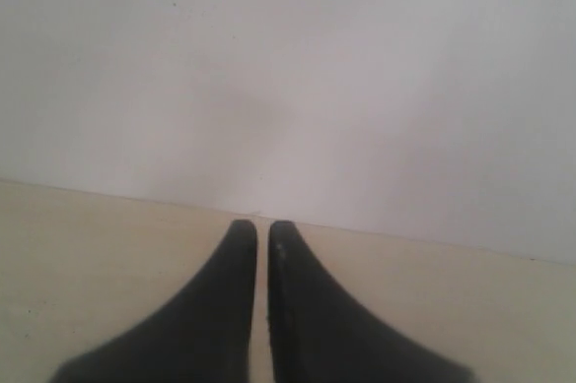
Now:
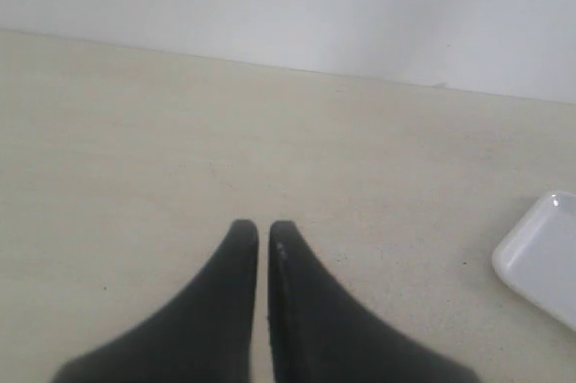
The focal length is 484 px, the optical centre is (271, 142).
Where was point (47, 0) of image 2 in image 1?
out of view
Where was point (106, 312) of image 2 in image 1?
out of view
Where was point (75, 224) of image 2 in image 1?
out of view
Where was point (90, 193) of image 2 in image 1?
out of view
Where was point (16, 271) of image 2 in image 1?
out of view
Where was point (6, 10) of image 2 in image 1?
out of view
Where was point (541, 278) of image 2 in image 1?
out of view
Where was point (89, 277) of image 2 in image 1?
out of view
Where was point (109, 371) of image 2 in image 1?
on the gripper
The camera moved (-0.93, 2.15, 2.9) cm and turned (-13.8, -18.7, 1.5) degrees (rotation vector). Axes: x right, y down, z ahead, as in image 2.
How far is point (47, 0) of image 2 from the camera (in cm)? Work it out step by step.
In image 1: out of view, so can't triangulate
Estimated depth ~ 61.0 cm
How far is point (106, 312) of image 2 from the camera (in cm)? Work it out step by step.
In image 1: out of view, so can't triangulate
Estimated depth ~ 31.4 cm
